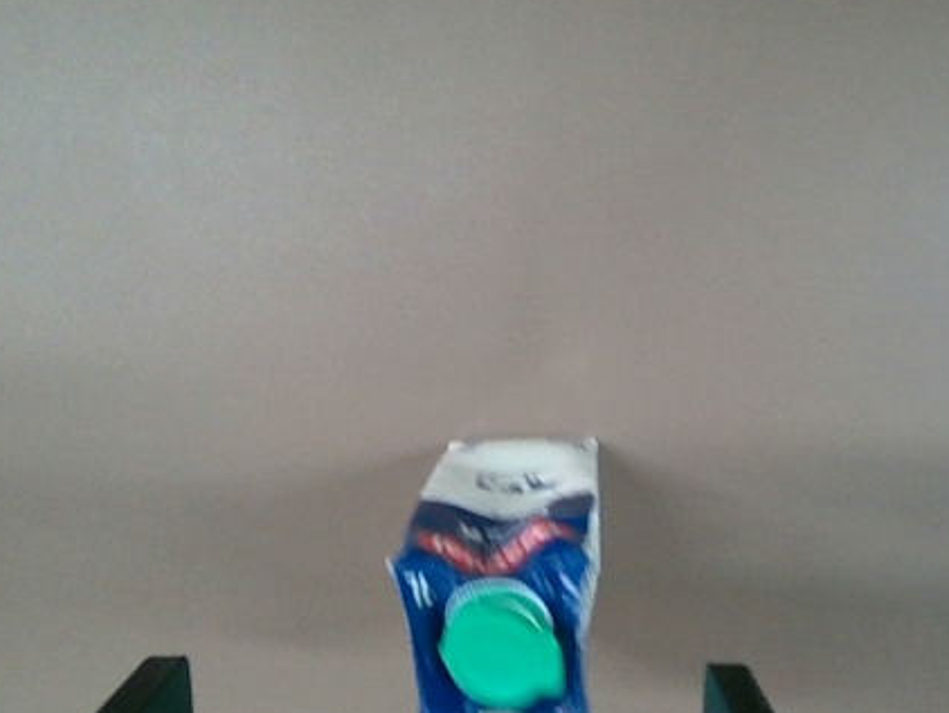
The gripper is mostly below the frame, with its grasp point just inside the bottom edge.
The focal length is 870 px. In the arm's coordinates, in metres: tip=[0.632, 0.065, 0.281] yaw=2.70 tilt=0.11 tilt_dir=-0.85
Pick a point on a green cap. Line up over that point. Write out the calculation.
Green cap: pixel (500, 651)
Going straight down, the gripper lands at: (526, 492)
Offset right in the image ≈ -0.001 m
Offset up in the image ≈ -0.026 m
Image right, in the arm's axes = (cos(yaw), sin(yaw)) = (cos(2.70), sin(2.70)) = (-0.904, 0.427)
Image up, in the arm's axes = (-sin(yaw), cos(yaw)) = (-0.427, -0.904)
Move = offset right * image right + offset up * image up = -0.001 * (-0.904, 0.427) + (-0.026) * (-0.427, -0.904) = (0.012, 0.023) m
Target = tip + move = (0.632, 0.065) + (0.012, 0.023) = (0.644, 0.088) m
Distance to move = sqrt(0.012^2 + 0.023^2) = 0.026 m
Lined up already (within 0.02 m)? 0.026 >= 0.02, so no
